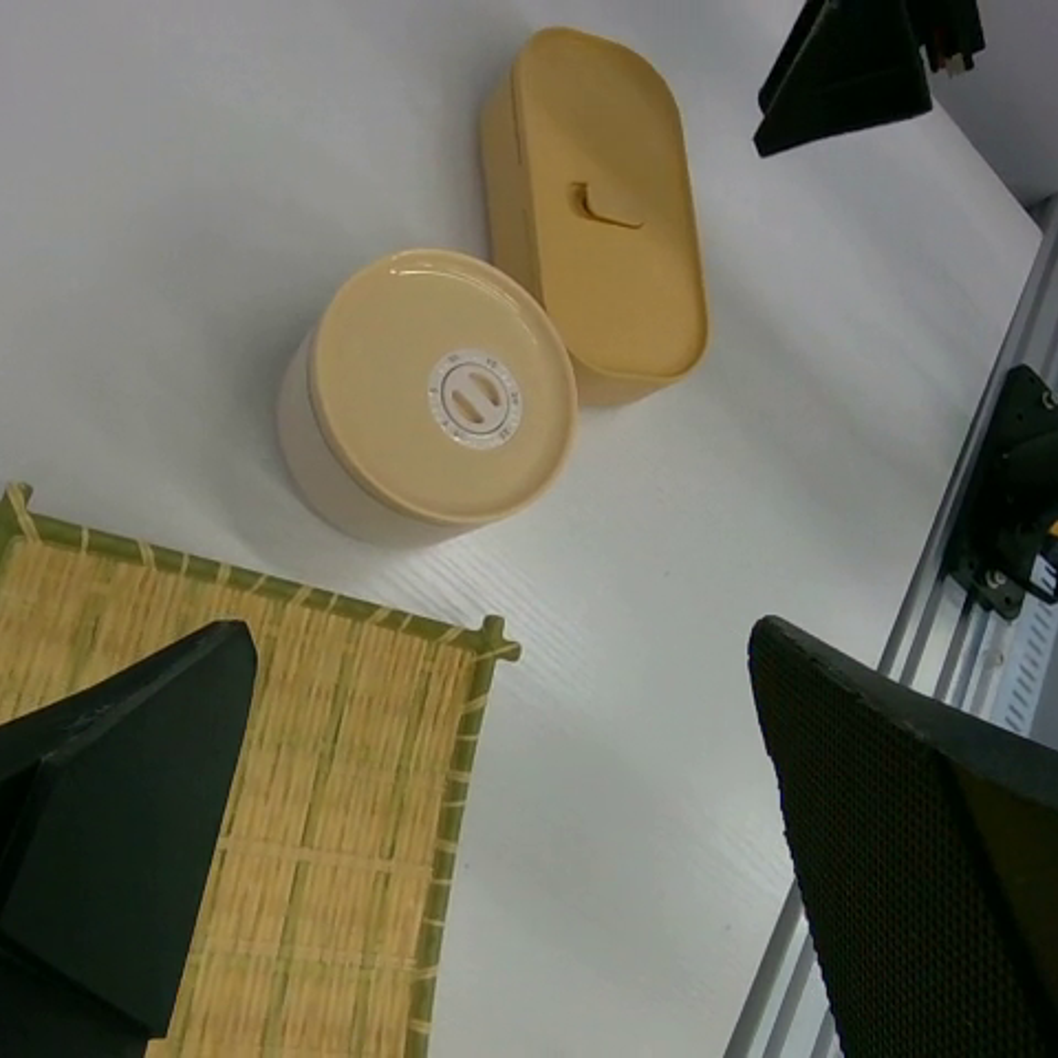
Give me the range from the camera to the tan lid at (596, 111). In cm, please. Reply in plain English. The tan lid at (596, 111) is at a depth of 44.0 cm.
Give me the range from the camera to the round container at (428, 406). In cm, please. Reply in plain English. The round container at (428, 406) is at a depth of 34.2 cm.
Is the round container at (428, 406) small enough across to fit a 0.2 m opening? Yes
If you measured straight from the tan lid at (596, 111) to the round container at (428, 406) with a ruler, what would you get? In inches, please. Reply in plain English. The direct distance between the tan lid at (596, 111) and the round container at (428, 406) works out to 8.2 in.
